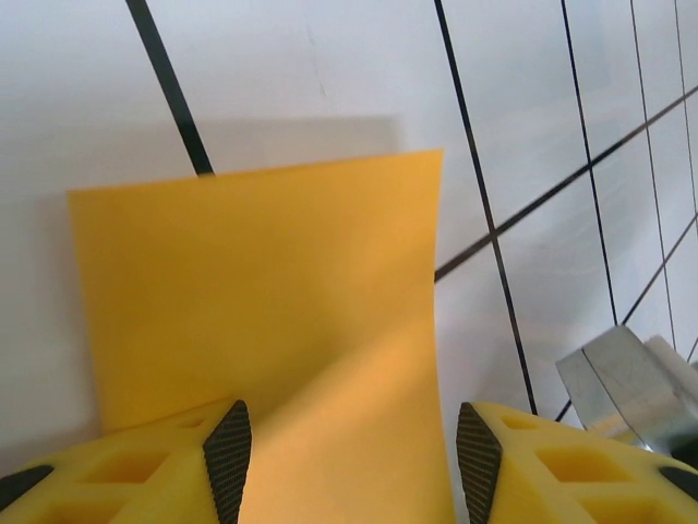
Operator: How far from the camera would you say the point at x=649, y=28 is?
A. 137 mm B. 283 mm C. 586 mm
Robot: B
Operator: From the camera's point of view, which is nearer: the point at x=52, y=437 or the point at x=231, y=114?
A. the point at x=231, y=114 B. the point at x=52, y=437
Robot: B
Operator: Depth to the point at x=420, y=142, please.
A. 235 mm B. 82 mm C. 138 mm D. 48 mm
Robot: C
